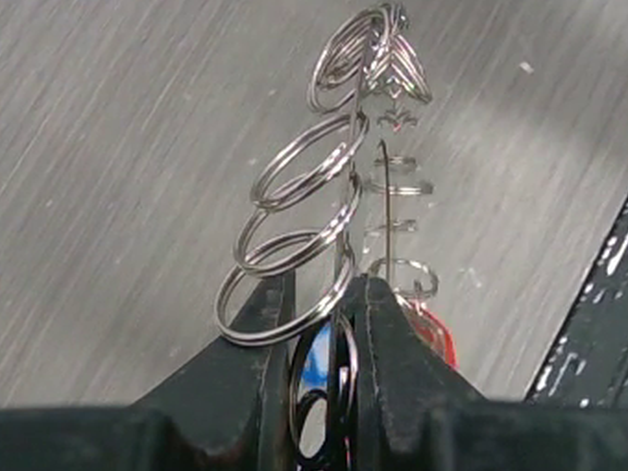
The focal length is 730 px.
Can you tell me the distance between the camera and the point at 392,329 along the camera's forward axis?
108mm

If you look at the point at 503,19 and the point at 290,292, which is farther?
the point at 503,19

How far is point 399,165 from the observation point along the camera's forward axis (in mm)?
444

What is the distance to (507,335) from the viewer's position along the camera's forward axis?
1.453ft

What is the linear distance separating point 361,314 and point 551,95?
0.39 metres

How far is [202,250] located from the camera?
43.3cm

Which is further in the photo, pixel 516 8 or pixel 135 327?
pixel 516 8

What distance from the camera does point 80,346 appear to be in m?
0.42

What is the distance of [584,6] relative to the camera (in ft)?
1.53

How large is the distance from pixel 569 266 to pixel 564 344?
0.05 m

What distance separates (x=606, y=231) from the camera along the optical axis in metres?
0.45

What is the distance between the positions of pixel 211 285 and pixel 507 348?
18.2cm

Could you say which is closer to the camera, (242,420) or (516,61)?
(242,420)

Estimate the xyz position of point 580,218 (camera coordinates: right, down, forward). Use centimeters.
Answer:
(16.8, -1.1, 45.3)

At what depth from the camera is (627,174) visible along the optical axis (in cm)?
45.9

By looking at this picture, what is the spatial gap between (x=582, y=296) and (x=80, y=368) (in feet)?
1.00

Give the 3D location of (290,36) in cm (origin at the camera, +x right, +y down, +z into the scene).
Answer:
(-1.4, -12.5, 44.9)

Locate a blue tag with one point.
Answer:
(322,366)
